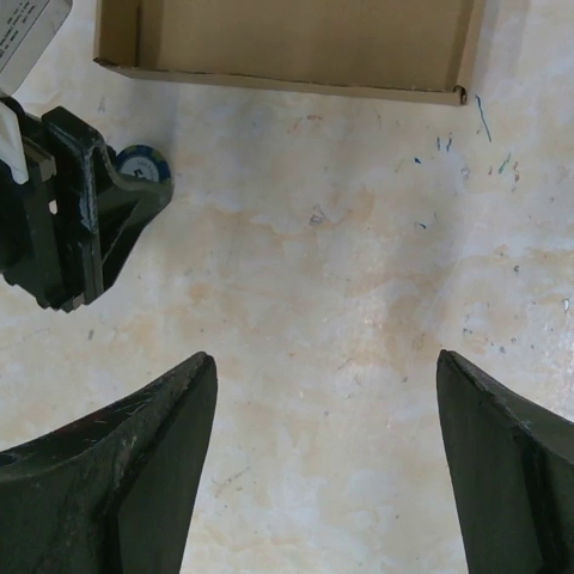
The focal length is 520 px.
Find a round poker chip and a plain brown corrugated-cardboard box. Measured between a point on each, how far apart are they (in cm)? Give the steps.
Round poker chip: at (140, 162), depth ~ 30.9 cm
Plain brown corrugated-cardboard box: at (370, 48), depth ~ 27.2 cm
Gap in the image plane ~ 14.5 cm
Depth gap = 30.9 - 27.2 = 3.7 cm
Total distance = sqrt(gap in the image plane**2 + depth gap**2) = sqrt(14.5**2 + 3.7**2) = 15.0 cm
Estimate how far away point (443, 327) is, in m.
0.279
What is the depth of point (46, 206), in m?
0.194
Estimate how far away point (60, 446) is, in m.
0.080
